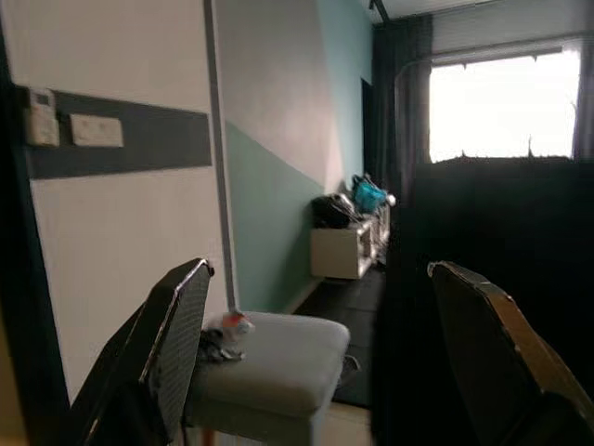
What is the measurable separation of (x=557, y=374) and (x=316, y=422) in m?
1.06

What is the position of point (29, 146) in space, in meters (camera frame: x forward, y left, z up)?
(0.815, 0.588, 0.162)

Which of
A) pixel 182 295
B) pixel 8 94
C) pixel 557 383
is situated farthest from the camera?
pixel 8 94

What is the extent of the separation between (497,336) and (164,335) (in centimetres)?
6.6

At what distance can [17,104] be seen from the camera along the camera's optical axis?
30.99 inches

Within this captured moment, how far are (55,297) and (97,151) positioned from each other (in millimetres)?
365

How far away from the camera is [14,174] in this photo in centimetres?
81.6

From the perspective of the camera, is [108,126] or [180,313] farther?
[108,126]

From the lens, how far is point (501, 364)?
2.88 inches

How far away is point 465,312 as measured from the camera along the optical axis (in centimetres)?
8.8

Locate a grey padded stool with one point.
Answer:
(269, 367)

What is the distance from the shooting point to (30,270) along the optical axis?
851mm

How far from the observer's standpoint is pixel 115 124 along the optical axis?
988 millimetres

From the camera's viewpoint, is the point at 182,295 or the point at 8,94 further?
the point at 8,94

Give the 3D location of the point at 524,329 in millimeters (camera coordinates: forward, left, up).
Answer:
(73, -45, -21)

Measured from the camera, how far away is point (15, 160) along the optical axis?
808 mm

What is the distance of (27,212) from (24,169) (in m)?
0.09

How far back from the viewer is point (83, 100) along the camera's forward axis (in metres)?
0.92
